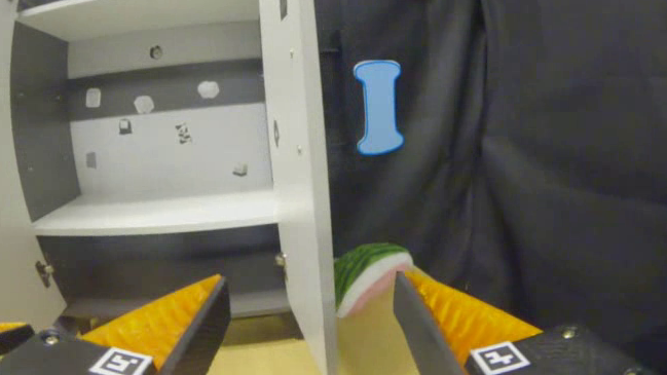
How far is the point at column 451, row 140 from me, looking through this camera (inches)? 42.1
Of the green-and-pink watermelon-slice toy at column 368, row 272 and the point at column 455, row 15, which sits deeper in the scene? point at column 455, row 15
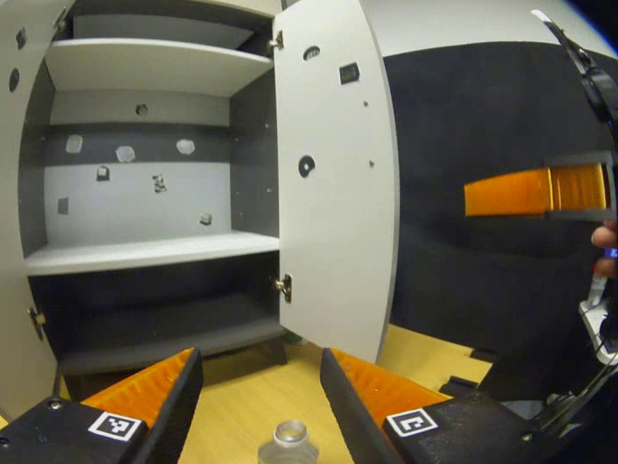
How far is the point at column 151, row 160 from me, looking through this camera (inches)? 23.0
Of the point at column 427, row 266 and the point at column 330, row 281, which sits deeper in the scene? point at column 427, row 266
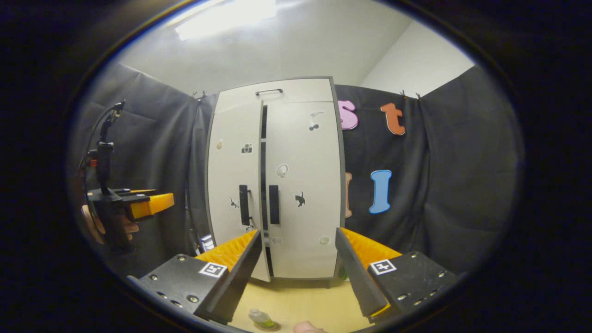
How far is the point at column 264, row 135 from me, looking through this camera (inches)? 20.4
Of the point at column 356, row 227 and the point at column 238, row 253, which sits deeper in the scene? point at column 356, row 227
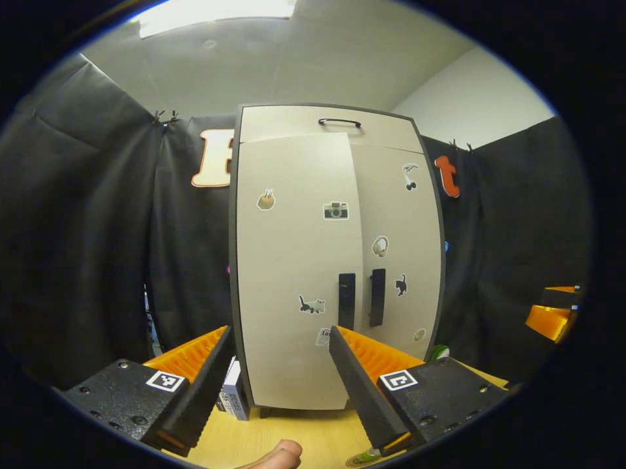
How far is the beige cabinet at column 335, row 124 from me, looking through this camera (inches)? 18.1
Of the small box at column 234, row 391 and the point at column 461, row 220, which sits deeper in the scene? point at column 461, row 220
